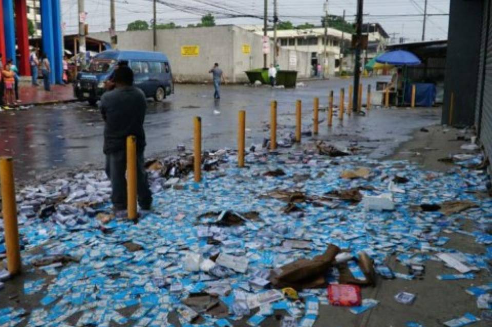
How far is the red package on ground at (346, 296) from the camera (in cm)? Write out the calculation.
Edges: (327, 294), (361, 295)
Real size ~ 25.5 cm
Size in the image = sqrt((361 - 327)**2 + (295 - 294)**2) = 34 px
Focal length ~ 500 px
Distance from the camera = focal length * real size / size in the image = 500 * 25.5 / 34 = 375.0 cm
